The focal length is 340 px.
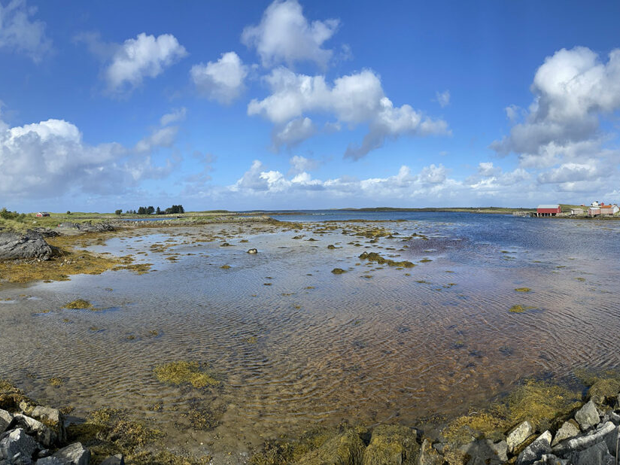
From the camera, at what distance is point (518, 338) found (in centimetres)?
1141

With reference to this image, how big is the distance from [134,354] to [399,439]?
8311 millimetres

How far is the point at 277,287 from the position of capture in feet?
65.4

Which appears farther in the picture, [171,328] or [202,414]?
[171,328]

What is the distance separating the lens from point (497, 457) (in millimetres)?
5575

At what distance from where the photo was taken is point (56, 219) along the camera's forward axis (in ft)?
260

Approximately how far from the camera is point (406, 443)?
5983mm

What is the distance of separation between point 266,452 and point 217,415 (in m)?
1.67

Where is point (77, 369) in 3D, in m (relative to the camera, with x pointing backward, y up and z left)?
(-9.61, -3.75, 6.37)

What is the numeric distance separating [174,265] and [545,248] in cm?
3693

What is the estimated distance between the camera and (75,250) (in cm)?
3622

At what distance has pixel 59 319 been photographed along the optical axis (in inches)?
550

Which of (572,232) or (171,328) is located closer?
(171,328)

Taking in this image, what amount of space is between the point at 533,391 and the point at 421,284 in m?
12.2

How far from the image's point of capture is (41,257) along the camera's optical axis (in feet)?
89.9

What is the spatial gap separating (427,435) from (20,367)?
10620 millimetres

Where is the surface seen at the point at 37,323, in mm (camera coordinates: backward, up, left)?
(-13460, -3486, 10397)

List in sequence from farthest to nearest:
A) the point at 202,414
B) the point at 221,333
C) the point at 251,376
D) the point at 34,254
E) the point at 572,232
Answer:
the point at 572,232
the point at 34,254
the point at 221,333
the point at 251,376
the point at 202,414

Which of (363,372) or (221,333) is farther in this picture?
(221,333)

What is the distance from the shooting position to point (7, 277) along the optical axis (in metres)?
21.7

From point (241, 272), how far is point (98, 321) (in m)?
11.6

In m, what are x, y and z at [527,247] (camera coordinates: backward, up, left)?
(-38.23, -1.70, -24.52)

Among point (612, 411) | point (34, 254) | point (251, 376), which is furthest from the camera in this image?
point (34, 254)
